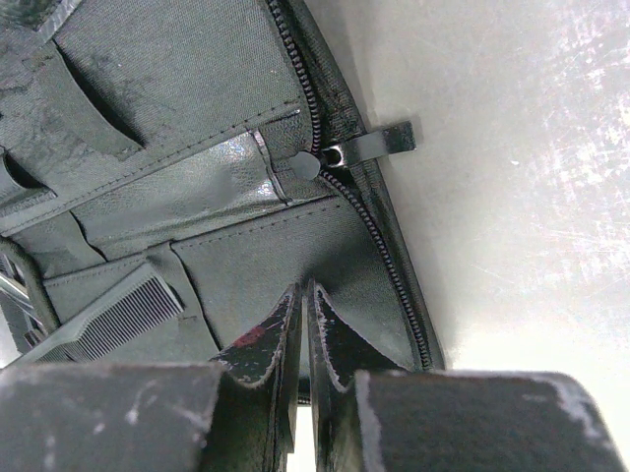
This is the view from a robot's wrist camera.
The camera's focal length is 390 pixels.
depth of the spot at pixel column 278, row 339
Looks like 3.6 inches.

depth of the spot at pixel column 386, row 195
Looks like 5.0 inches.

depth of the spot at pixel column 444, row 178
Looks like 4.7 inches.

depth of the spot at pixel column 627, row 297
Looks like 4.4 inches.

depth of the spot at pixel column 255, row 150
Looks like 5.3 inches.

depth of the spot at pixel column 37, row 266
Looks like 8.7 inches.

From where this photo was taken, how far away is the spot at pixel column 415, row 324?
The camera is 5.4 inches from the spot at pixel column 415, row 324.

